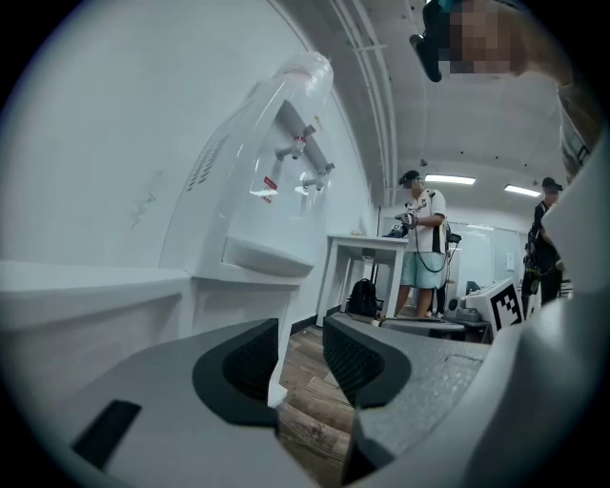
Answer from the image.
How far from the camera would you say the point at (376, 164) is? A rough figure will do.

Depth: 286 cm.

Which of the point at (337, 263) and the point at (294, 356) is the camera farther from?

The point at (337, 263) sits farther back.

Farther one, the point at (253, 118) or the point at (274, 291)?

Looks like the point at (274, 291).

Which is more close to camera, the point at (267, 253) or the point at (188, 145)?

The point at (267, 253), I think.

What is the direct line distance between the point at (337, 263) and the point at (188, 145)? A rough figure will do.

My estimate is 141 cm.

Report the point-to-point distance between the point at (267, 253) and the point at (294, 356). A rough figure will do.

Straight line: 67 cm.

